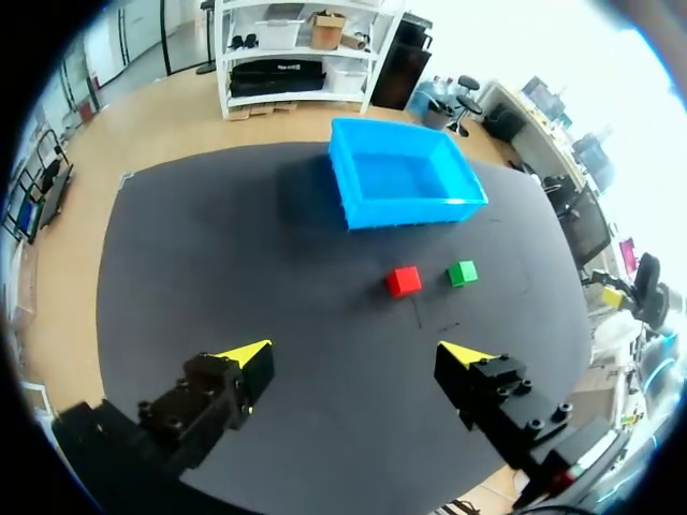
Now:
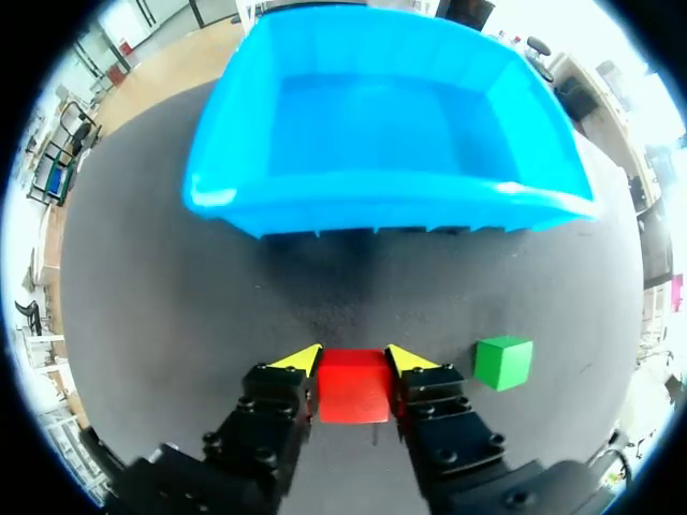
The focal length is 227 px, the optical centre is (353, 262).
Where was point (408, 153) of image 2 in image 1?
[399, 194]
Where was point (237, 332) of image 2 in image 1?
[343, 274]
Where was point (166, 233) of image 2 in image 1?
[284, 230]
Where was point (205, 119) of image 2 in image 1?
[349, 175]
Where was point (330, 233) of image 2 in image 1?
[376, 227]
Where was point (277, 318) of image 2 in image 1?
[362, 264]
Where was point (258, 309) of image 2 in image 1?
[352, 261]
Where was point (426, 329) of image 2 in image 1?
[423, 263]
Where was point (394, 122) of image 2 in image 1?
[390, 179]
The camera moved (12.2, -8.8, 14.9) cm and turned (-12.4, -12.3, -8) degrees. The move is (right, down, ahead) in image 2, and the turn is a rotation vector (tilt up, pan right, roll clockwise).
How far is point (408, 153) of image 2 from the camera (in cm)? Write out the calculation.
Same point in image 1: (399, 194)
Lens distortion: too large to triangulate
Depth by eye ≈ 14.1 cm
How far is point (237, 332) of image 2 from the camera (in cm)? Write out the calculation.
Same point in image 1: (343, 274)
Lens distortion: too large to triangulate
Depth by eye ≈ 12.5 cm
